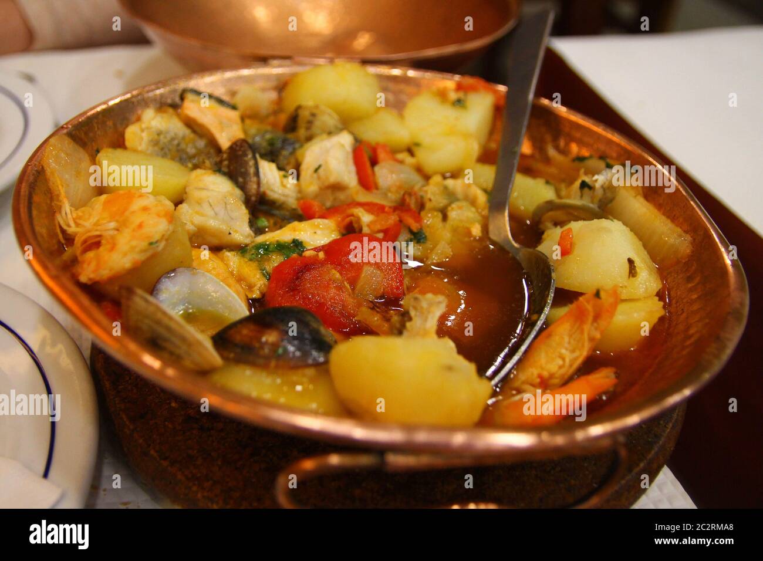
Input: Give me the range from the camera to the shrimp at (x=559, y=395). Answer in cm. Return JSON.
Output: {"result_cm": 28.3}
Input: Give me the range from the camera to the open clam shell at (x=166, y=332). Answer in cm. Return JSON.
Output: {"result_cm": 25.7}
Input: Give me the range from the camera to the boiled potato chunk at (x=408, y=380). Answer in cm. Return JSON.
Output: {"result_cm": 25.5}
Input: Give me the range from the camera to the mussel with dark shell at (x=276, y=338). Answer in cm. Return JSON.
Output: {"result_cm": 26.8}
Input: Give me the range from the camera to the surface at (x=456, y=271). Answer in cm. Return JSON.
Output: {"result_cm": 35.7}
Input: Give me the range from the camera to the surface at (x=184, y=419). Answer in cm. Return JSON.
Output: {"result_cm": 30.1}
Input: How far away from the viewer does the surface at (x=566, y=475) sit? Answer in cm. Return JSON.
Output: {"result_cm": 29.3}
